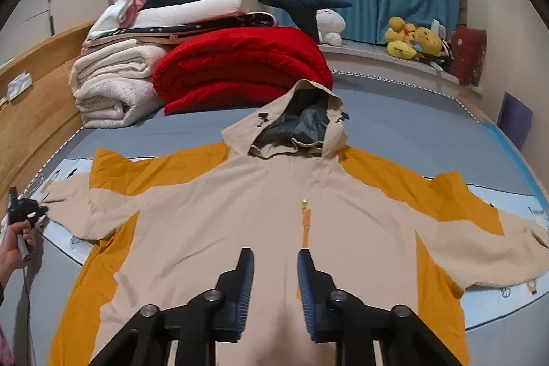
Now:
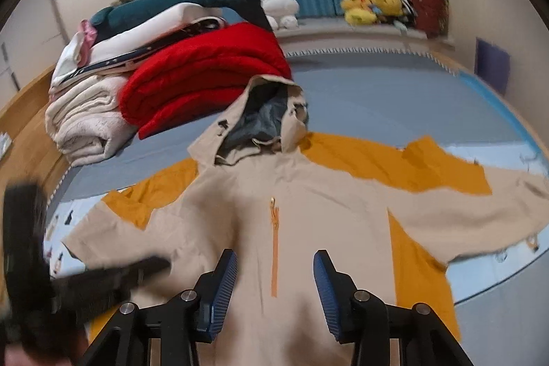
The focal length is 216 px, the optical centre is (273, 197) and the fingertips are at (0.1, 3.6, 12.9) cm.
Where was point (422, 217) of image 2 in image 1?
[445, 244]
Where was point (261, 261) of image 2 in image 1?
[287, 261]
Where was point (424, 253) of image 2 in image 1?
[446, 277]
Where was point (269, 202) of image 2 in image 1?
[301, 203]
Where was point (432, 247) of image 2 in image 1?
[452, 273]
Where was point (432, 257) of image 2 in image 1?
[453, 282]
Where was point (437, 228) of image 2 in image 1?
[458, 256]
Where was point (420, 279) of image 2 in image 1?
[440, 301]
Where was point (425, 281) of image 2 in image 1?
[443, 303]
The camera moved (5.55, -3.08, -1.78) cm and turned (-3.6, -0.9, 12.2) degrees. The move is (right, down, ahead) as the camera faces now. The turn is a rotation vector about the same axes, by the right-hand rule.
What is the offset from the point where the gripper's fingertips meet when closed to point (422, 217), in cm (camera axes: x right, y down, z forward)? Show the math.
Same point in image 1: (445, 244)
Lens distortion: too large to triangulate
Depth by eye ≈ 26.3 cm
Right of the camera ≈ 22.1 cm
Down from the camera ≈ 2.9 cm
Offset = (right, down, depth) - fingertips = (22.1, 2.9, 26.3) - (0.1, 3.6, 12.9) = (22.0, -0.7, 13.4) cm
Between the fingers? no
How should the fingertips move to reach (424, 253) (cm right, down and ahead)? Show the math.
Same point in image 1: (446, 277)
Lens distortion: too large to triangulate
Depth by eye ≈ 23.2 cm
Right of the camera ≈ 20.6 cm
Down from the camera ≈ 7.5 cm
Offset = (right, down, depth) - fingertips = (20.6, 7.5, 23.2) - (0.1, 3.6, 12.9) = (20.5, 3.9, 10.3) cm
Between the fingers? no
